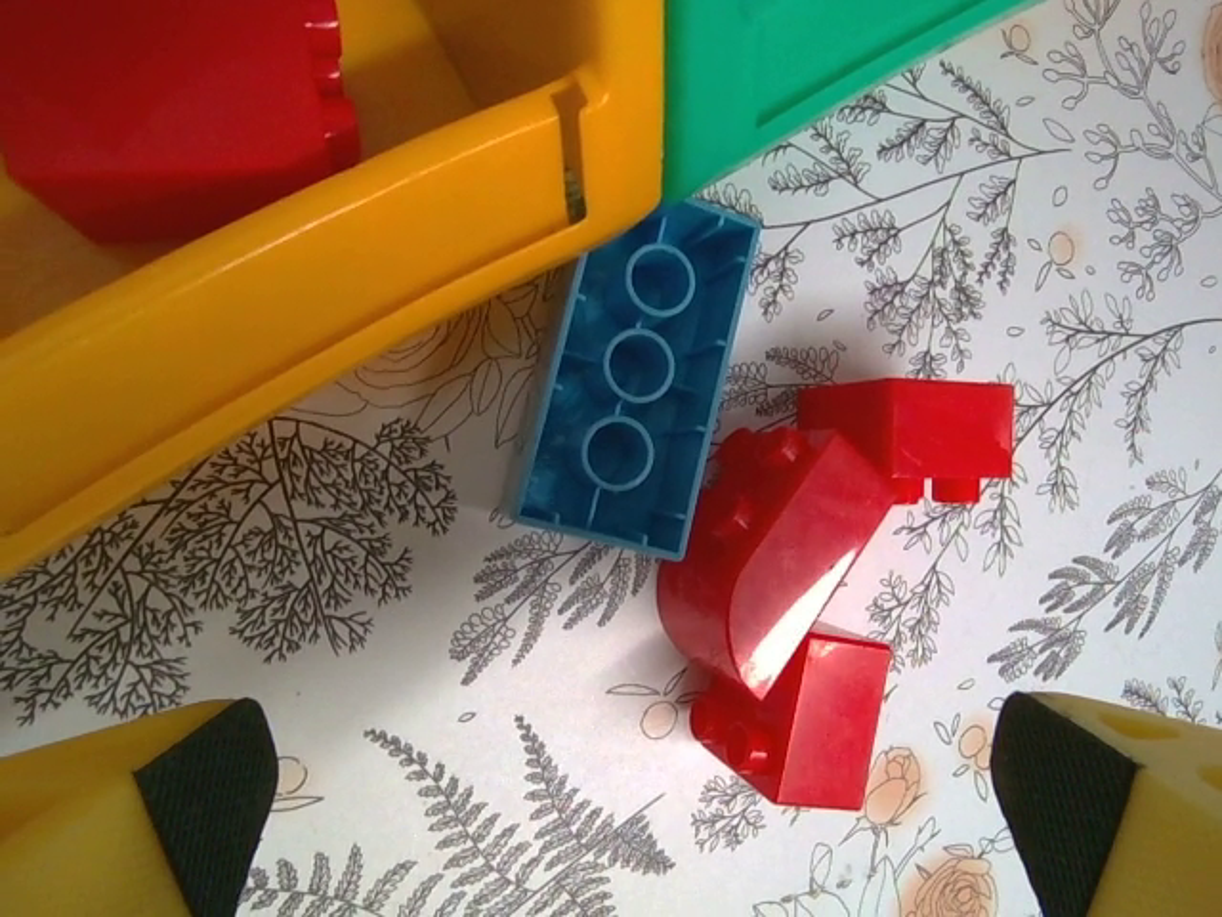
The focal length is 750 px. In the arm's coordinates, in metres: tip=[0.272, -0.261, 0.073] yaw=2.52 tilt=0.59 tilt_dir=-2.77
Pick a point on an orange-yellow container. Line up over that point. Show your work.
Orange-yellow container: at (289, 251)
Where the gripper would land: (528, 642)
Error right in the picture ≈ -0.041 m
Error up in the picture ≈ 0.062 m
Picture right, in the arm's axes = (cos(yaw), sin(yaw)) = (cos(2.52), sin(2.52)) = (-0.813, 0.582)
Picture up, in the arm's axes = (-sin(yaw), cos(yaw)) = (-0.582, -0.813)
Move = error right · picture right + error up · picture up = -0.041 · (-0.813, 0.582) + 0.062 · (-0.582, -0.813) = (-0.003, -0.074) m
New position = tip + move = (0.272, -0.261) + (-0.003, -0.074) = (0.269, -0.335) m
Length of the move = √((-0.003)² + (-0.074)²) = 0.074 m
Lined up to begin with (within 0.02 m)? 0.074 ≥ 0.02, so no
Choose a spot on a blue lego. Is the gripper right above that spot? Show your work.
Blue lego: at (640, 383)
Where the gripper would land: (528, 642)
Error right in the picture ≈ 0.016 m
Error up in the picture ≈ 0.050 m
Picture right, in the arm's axes = (cos(yaw), sin(yaw)) = (cos(2.52), sin(2.52)) = (-0.813, 0.582)
Picture up, in the arm's axes = (-sin(yaw), cos(yaw)) = (-0.582, -0.813)
Move = error right · picture right + error up · picture up = 0.016 · (-0.813, 0.582) + 0.050 · (-0.582, -0.813) = (-0.042, -0.031) m
New position = tip + move = (0.272, -0.261) + (-0.042, -0.031) = (0.230, -0.292) m
Length of the move = √((-0.042)² + (-0.031)²) = 0.052 m
Lined up (within 0.02 m)? 0.052 ≥ 0.02, so no
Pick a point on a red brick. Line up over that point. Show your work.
Red brick: at (174, 98)
Where the gripper would land: (528, 642)
Error right in the picture ≈ -0.056 m
Error up in the picture ≈ 0.083 m
Picture right, in the arm's axes = (cos(yaw), sin(yaw)) = (cos(2.52), sin(2.52)) = (-0.813, 0.582)
Picture up, in the arm's axes = (-sin(yaw), cos(yaw)) = (-0.582, -0.813)
Move = error right · picture right + error up · picture up = -0.056 · (-0.813, 0.582) + 0.083 · (-0.582, -0.813) = (-0.003, -0.100) m
New position = tip + move = (0.272, -0.261) + (-0.003, -0.100) = (0.269, -0.361) m
Length of the move = √((-0.003)² + (-0.100)²) = 0.100 m
Lined up to begin with (within 0.02 m)? 0.100 ≥ 0.02, so no
